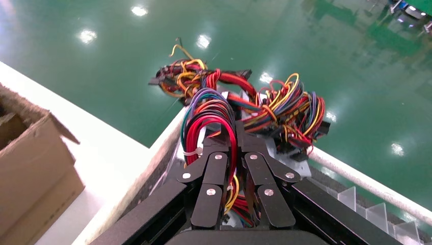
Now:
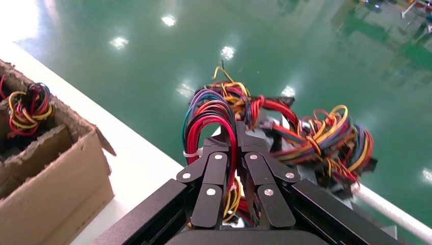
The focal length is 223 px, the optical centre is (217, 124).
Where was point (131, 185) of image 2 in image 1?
[102, 175]
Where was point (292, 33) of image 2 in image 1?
[264, 18]
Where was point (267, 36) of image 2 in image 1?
[240, 22]
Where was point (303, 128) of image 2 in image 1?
[261, 99]
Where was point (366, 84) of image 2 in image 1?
[337, 66]
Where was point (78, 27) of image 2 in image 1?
[38, 20]
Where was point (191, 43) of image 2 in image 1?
[162, 33]
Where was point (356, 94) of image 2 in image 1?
[328, 76]
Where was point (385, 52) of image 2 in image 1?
[353, 34]
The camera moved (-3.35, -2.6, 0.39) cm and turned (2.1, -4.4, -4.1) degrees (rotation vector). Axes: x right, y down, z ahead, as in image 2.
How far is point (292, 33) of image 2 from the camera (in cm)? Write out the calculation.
Same point in image 1: (264, 18)
Lens distortion: small
Without the rotation = (264, 18) rotated by (-2.1, 4.4, 4.1) degrees = (289, 30)
Shift in x = 289 - 292 = -3 px, too small to triangulate
Depth ≈ 242.2 cm
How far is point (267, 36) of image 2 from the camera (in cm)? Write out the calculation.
Same point in image 1: (240, 22)
Lens distortion: small
Without the rotation = (240, 22) rotated by (-2.1, 4.4, 4.1) degrees = (264, 33)
Shift in x = 264 - 267 = -3 px, too small to triangulate
Depth ≈ 228.5 cm
